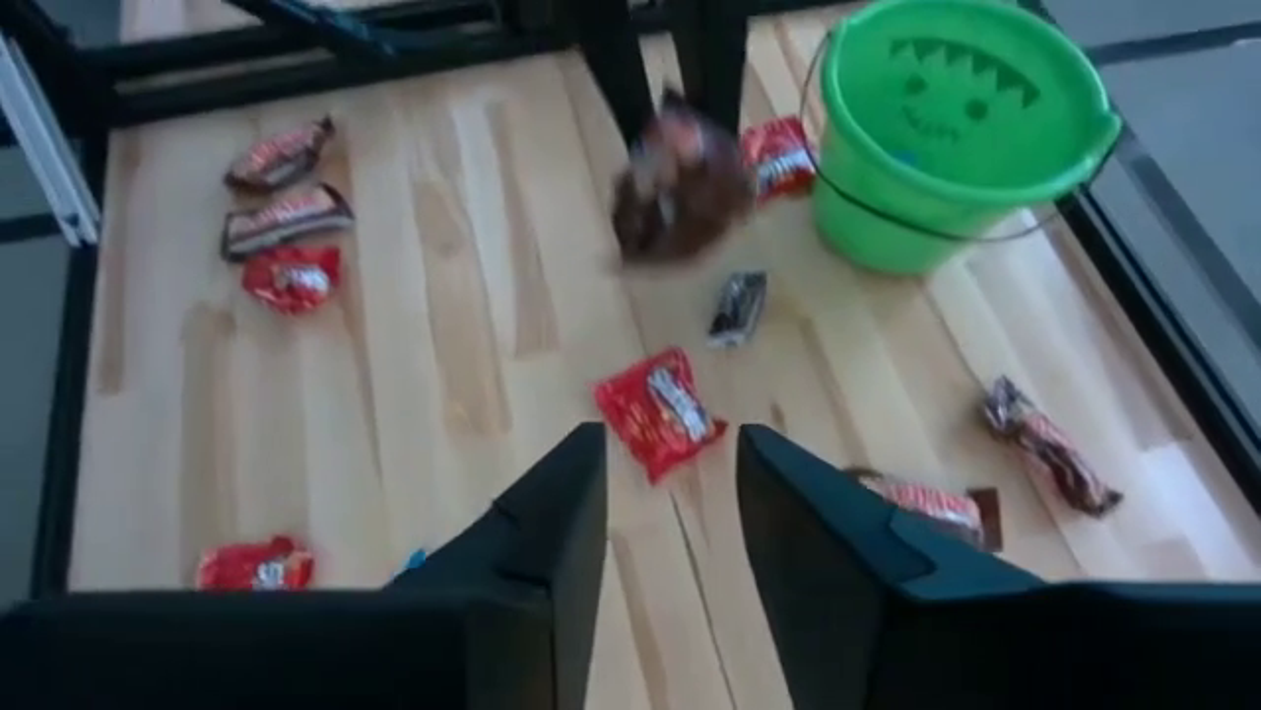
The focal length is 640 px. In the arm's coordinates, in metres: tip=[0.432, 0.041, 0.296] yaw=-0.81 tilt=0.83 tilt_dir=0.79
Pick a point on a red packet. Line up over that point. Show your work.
Red packet: at (659, 417)
Where the gripper would land: (662, 611)
Error right in the image: about 0.000 m
Error up in the image: about 0.115 m
Image right, in the arm's axes = (cos(yaw), sin(yaw)) = (cos(-0.81), sin(-0.81)) = (0.689, -0.724)
Image up, in the arm's axes = (-sin(yaw), cos(yaw)) = (0.724, 0.689)
Move = error right * image right + error up * image up = 0.000 * (0.689, -0.724) + 0.115 * (0.724, 0.689) = (0.083, 0.079) m
Goal = tip + move = (0.432, 0.041) + (0.083, 0.079) = (0.515, 0.120) m
Length of the move = sqrt(0.083^2 + 0.079^2) = 0.115 m
Lined up to begin with (within 0.02 m)? 0.115 >= 0.02, so no
